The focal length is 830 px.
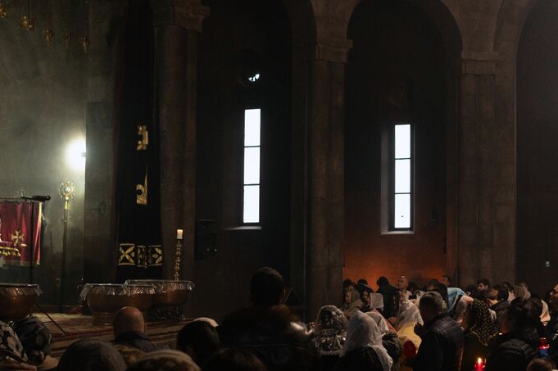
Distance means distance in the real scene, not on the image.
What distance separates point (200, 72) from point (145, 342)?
1350 cm

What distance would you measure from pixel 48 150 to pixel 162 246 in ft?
9.15

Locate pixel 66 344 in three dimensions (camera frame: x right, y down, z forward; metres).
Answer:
(-2.52, 1.90, 10.06)

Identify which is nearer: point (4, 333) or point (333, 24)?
point (4, 333)

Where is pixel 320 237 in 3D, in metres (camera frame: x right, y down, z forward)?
(0.85, 1.05, 16.76)

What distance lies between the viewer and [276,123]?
18225 millimetres

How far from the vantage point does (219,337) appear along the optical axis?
14.9ft

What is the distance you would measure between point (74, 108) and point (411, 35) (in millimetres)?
8461

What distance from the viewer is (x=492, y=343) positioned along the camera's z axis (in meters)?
6.91

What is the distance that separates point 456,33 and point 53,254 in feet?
31.1

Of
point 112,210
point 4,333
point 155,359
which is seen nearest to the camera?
point 155,359

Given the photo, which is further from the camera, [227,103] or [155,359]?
[227,103]

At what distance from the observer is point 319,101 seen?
56.0 feet

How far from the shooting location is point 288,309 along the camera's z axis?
15.3 feet

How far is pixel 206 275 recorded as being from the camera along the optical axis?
17.2 metres

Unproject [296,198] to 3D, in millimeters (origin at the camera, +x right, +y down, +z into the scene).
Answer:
(366, 276, 17170)

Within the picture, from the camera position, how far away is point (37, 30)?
15237 millimetres

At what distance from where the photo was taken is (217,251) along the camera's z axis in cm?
1738

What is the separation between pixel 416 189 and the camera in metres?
19.1

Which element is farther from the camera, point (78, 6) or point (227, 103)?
point (227, 103)

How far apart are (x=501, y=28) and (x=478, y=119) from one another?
2.08 metres

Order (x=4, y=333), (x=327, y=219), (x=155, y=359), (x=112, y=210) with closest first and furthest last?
(x=155, y=359), (x=4, y=333), (x=112, y=210), (x=327, y=219)

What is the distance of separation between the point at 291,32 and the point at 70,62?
5201mm
